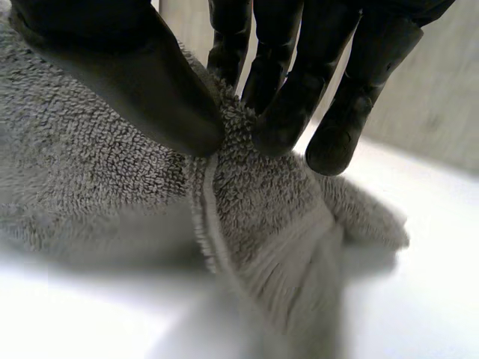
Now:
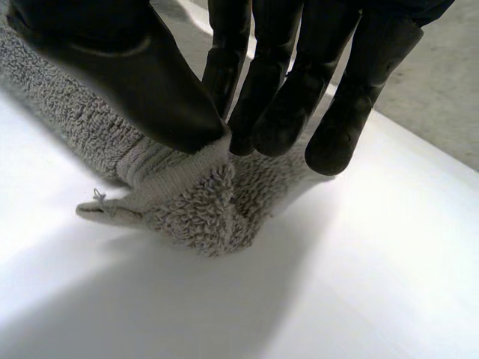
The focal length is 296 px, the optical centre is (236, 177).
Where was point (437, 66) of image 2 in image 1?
[476, 106]
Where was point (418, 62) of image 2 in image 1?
[453, 106]
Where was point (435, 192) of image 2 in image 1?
out of view
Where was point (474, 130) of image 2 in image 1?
out of view
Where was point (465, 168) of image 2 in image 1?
out of view
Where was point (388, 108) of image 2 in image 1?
[432, 154]
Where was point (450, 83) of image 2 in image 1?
out of view
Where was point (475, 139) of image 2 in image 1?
out of view
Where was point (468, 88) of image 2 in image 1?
out of view
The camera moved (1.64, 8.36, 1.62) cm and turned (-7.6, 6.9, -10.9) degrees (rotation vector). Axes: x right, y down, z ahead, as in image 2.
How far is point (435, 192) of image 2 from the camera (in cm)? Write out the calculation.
In image 1: out of view, so can't triangulate
Depth by eye ~ 40.4 cm
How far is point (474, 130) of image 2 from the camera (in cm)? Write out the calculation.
In image 1: out of view, so can't triangulate
Depth by eye ~ 52.6 cm
